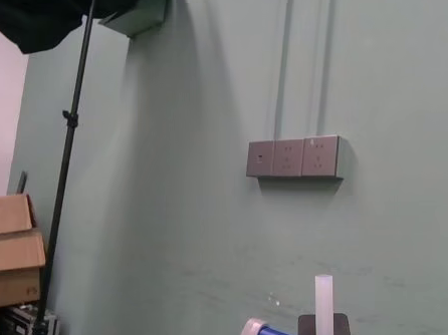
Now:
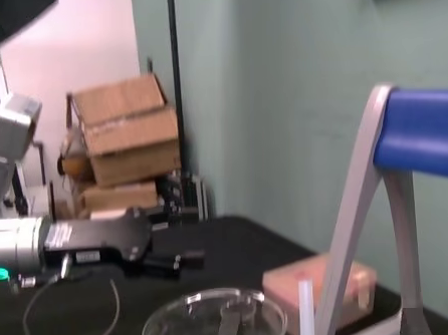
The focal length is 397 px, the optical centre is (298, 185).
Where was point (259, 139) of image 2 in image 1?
[134, 285]
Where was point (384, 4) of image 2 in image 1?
[269, 194]
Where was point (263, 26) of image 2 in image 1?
[158, 179]
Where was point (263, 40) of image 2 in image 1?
[156, 192]
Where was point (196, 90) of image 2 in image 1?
[73, 219]
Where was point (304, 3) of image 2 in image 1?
[200, 171]
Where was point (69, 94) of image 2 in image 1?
out of view
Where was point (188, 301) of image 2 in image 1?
out of view
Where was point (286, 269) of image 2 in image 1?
out of view
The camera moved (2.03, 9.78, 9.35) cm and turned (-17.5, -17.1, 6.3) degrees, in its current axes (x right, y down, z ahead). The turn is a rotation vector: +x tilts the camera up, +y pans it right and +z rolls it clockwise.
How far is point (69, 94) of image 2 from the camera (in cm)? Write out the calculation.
Match in image 1: out of view, so can't triangulate
Estimated depth ≈ 164.4 cm
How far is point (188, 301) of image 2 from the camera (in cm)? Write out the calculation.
Match in image 1: out of view, so can't triangulate
Estimated depth ≈ 29.9 cm
